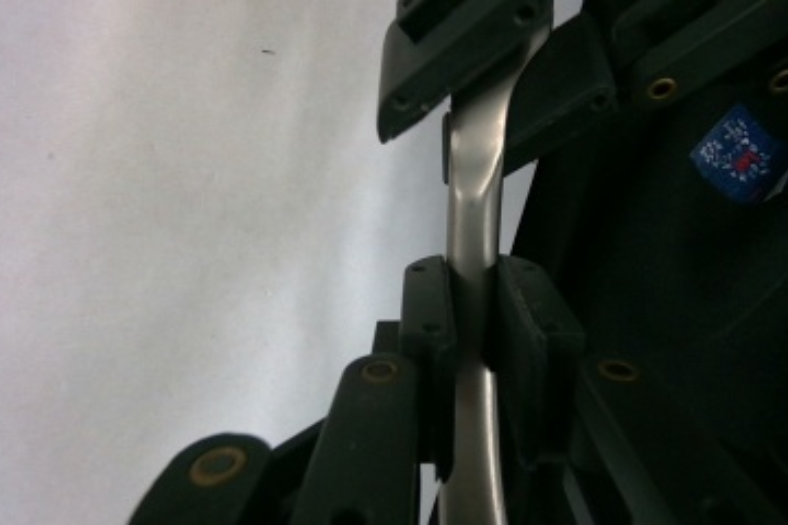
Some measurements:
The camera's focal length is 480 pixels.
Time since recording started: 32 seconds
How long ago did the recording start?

The recording started 32 seconds ago.

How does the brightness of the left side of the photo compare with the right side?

The left side is bright and pale, while the right side is very dark.

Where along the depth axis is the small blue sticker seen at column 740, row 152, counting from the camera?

approx. 0.207 m

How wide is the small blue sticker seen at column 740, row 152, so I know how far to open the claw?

approx. 0.038 m

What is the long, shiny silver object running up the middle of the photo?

It is a smooth metal bar that looks like the handle of a utensil.

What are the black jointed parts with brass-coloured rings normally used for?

Gripping and holding things

